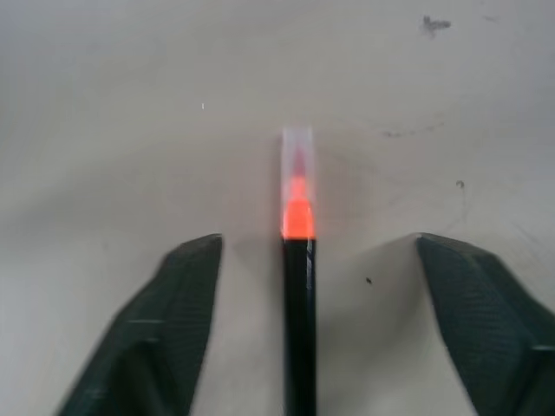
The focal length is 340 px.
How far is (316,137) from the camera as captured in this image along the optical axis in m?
0.11

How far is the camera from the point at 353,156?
107 millimetres

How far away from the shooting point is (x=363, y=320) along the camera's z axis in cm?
10.1

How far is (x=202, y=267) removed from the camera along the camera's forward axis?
0.272 ft

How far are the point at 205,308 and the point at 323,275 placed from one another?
1.44 inches

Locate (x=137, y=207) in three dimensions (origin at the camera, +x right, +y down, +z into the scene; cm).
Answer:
(-4.5, -0.2, 10.9)

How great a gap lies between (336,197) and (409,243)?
0.03 metres

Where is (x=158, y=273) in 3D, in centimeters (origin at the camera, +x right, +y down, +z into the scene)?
(-2.6, 1.3, 7.5)

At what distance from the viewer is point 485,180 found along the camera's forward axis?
0.346 ft

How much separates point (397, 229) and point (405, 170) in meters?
0.02

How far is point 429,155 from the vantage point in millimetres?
107

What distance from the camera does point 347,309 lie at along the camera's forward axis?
0.333ft

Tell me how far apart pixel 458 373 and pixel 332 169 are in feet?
0.20

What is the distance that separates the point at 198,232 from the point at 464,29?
0.355ft

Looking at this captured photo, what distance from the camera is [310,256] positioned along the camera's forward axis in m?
0.10

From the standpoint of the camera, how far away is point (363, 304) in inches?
4.00

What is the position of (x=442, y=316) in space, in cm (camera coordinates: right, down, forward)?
(4.1, 2.6, 8.5)
